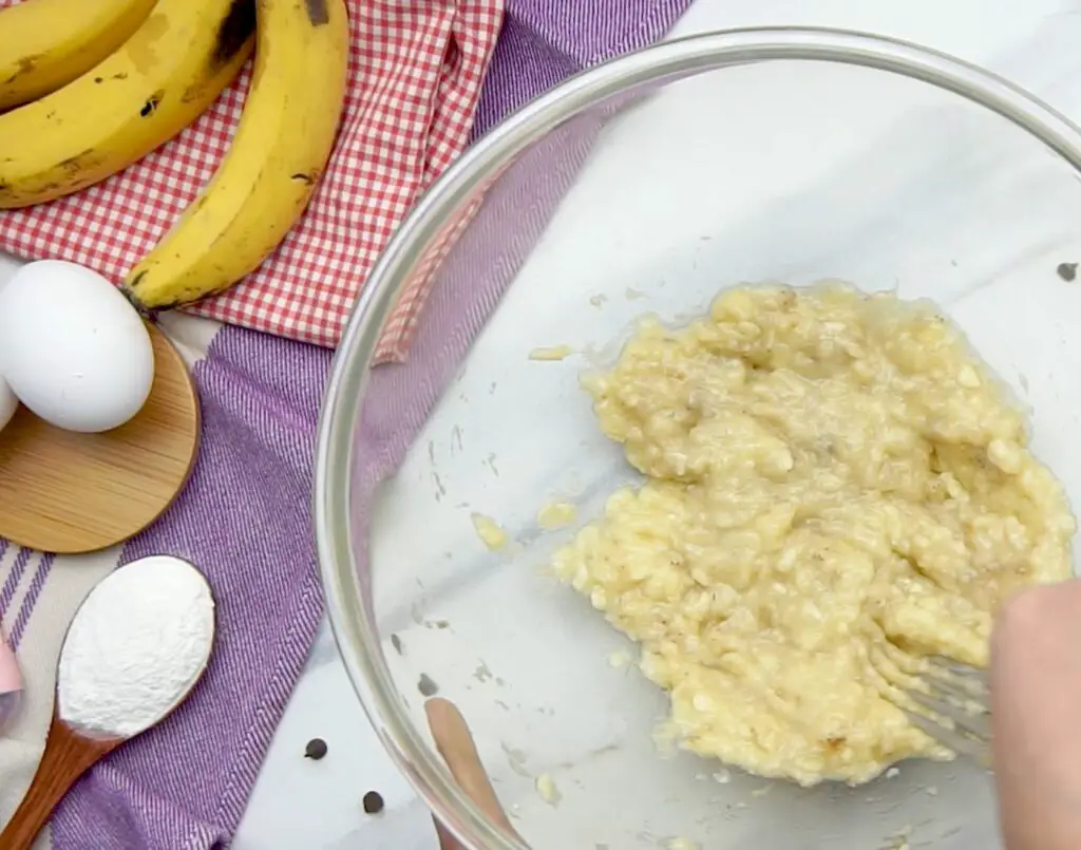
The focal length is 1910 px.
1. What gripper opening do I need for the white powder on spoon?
Looks like 4.5 centimetres.
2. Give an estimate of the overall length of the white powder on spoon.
Estimated 6.4 centimetres.
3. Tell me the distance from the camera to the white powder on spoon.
61.8 centimetres or so.
